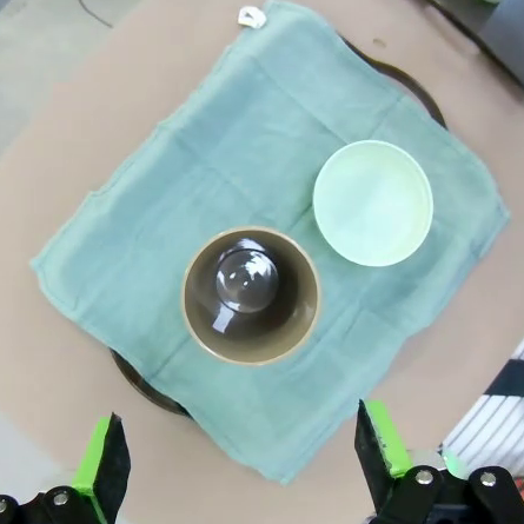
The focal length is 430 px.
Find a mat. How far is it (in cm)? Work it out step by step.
Pixel: (153, 224)
Edge pixels: (153, 131), (399, 350)
Span in the image = sqrt((399 - 153)^2 + (350 - 131)^2) = 329 px
Physical span: about 32.9 cm
Distance from the camera = focal length * physical span / span in the image = 430 * 32.9 / 329 = 43.0 cm
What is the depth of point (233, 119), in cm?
40.7
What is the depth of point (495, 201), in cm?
39.2
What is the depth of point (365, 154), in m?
0.359
